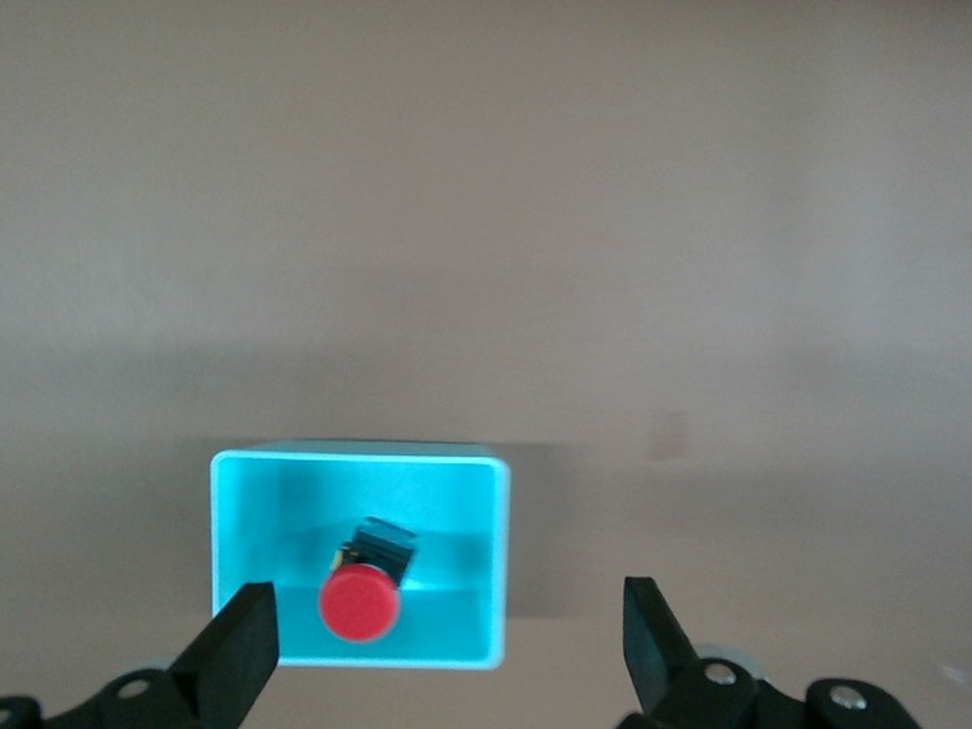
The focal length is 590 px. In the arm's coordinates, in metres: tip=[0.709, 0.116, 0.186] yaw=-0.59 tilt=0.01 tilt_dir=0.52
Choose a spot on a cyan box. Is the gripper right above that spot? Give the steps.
Cyan box: pixel (457, 492)
Going straight down, the gripper lands at: (472, 450)
Error right in the image ≈ -0.009 m
Error up in the image ≈ -0.028 m
Image right, in the arm's axes = (cos(yaw), sin(yaw)) = (cos(-0.59), sin(-0.59)) = (0.831, -0.556)
Image up, in the arm's axes = (-sin(yaw), cos(yaw)) = (0.556, 0.831)
Move = error right · image right + error up · image up = -0.009 · (0.831, -0.556) + (-0.028) · (0.556, 0.831) = (-0.023, -0.018) m
New position = tip + move = (0.709, 0.116) + (-0.023, -0.018) = (0.686, 0.098) m
Distance to move = √((-0.023)² + (-0.018)²) = 0.029 m
Lined up (within 0.02 m)? 0.029 ≥ 0.02, so no
